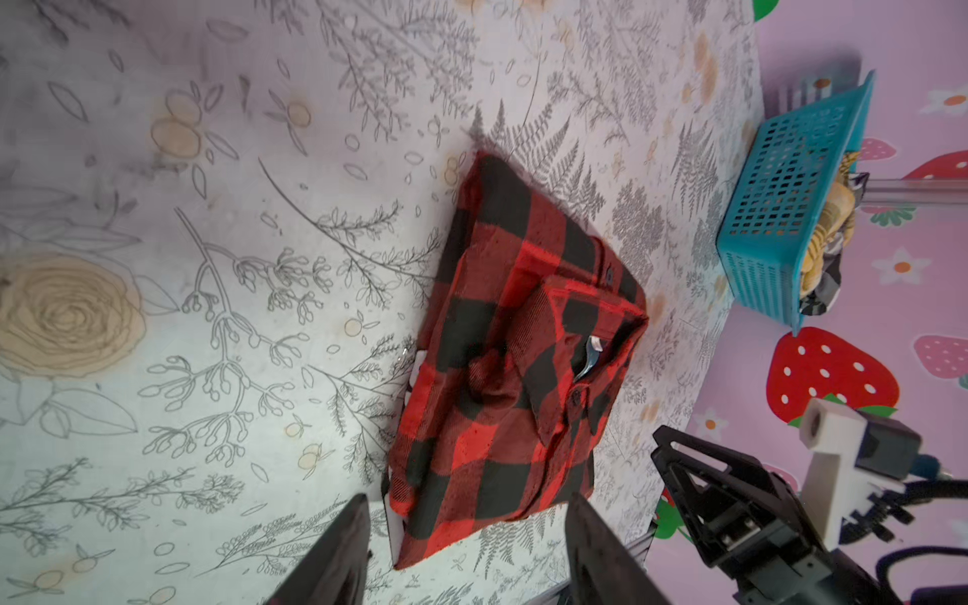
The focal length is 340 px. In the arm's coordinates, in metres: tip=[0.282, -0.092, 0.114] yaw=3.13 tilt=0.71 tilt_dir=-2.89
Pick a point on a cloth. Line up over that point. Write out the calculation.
Cloth: at (502, 425)
Spot straight below the gripper: (333, 373)
Error right in the picture ~ 0.083 m
Error up in the picture ~ -0.043 m
Picture right, in the arm's axes = (cos(yaw), sin(yaw)) = (cos(3.13), sin(3.13)) = (-1.000, 0.012)
Picture up, in the arm's axes = (-sin(yaw), cos(yaw)) = (-0.012, -1.000)
Move = error right * picture right + error up * picture up = 0.083 * (-1.000, 0.012) + (-0.043) * (-0.012, -1.000) = (-0.082, 0.044) m
New position = tip + move = (0.282, -0.092) + (-0.082, 0.044) = (0.200, -0.048) m
Distance to move = sqrt((-0.082)**2 + 0.044**2) = 0.093 m
Already lined up (within 0.02 m)? 0.093 >= 0.02, so no
